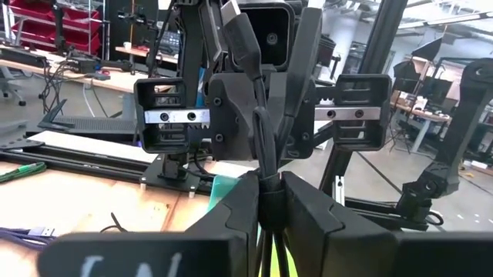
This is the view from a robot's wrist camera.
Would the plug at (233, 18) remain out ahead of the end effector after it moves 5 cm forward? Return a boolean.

false

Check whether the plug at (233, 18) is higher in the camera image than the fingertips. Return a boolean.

true

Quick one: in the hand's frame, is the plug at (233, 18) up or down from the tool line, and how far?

6.9 cm up

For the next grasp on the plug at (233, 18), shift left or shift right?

left

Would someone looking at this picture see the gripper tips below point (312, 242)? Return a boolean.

false

